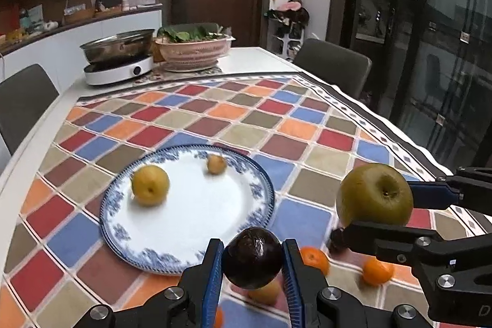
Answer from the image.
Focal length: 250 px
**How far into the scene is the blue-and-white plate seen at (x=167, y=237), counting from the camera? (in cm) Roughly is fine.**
26 cm.

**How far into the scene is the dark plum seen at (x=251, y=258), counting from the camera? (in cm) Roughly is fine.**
10 cm.

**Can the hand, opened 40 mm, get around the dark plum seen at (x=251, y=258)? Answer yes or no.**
Yes.

